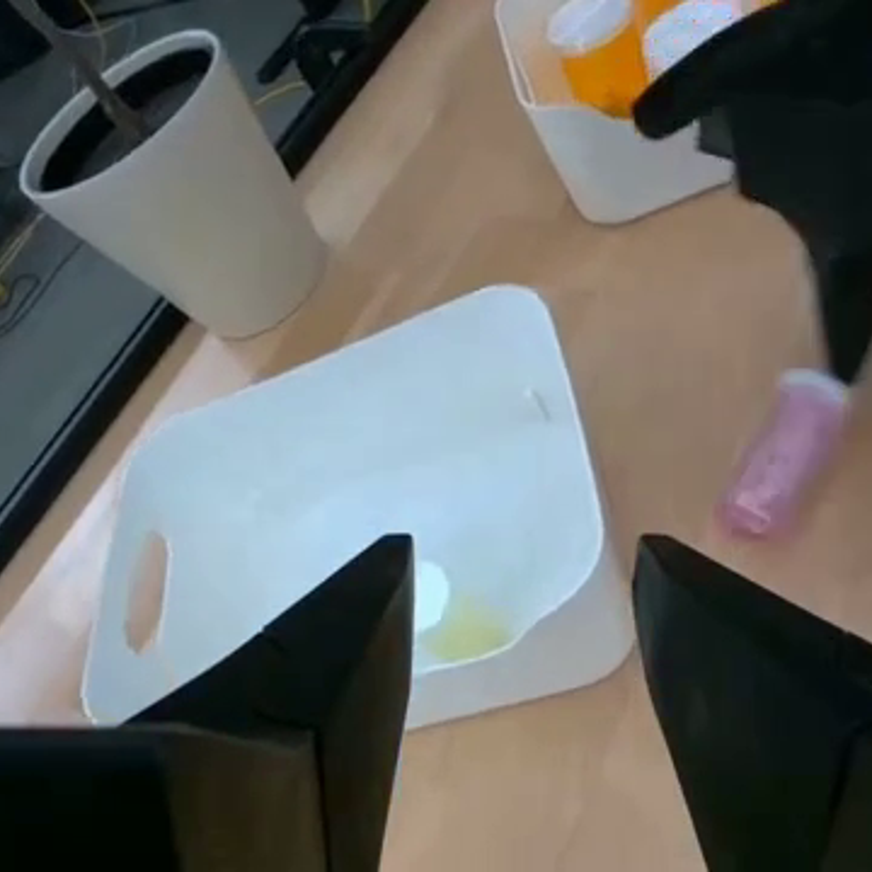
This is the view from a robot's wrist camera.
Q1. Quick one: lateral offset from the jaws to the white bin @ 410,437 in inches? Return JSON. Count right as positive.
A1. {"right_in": -1.1}

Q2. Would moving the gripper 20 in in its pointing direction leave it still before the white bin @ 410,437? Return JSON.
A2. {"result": false}

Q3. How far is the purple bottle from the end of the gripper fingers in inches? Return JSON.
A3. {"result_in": 8.8}

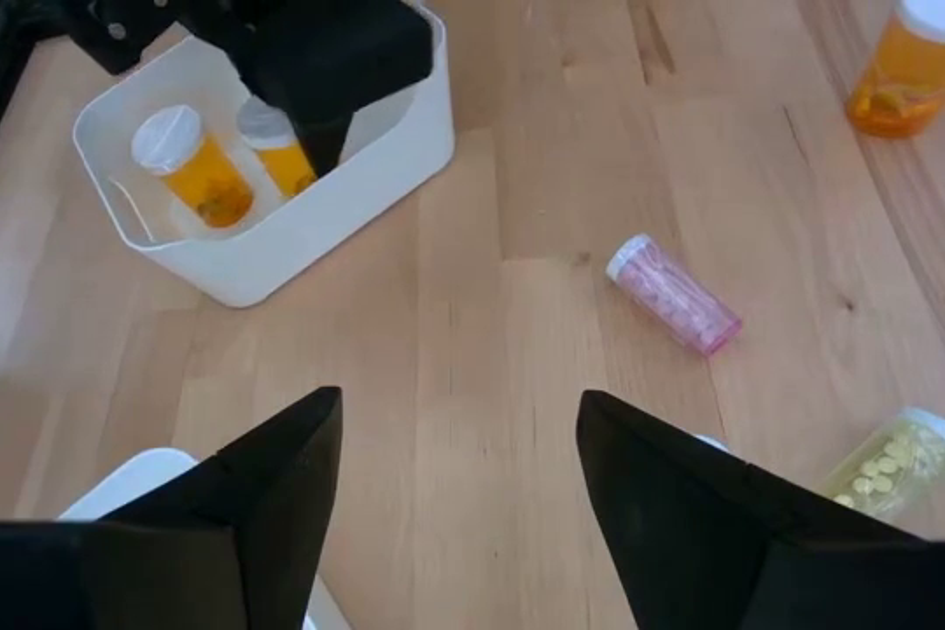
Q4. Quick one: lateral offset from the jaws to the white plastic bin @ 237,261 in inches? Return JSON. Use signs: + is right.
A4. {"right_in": -4.1}

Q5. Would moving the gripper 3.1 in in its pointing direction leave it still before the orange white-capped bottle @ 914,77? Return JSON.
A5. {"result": true}

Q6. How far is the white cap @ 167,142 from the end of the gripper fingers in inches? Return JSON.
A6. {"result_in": 11.2}

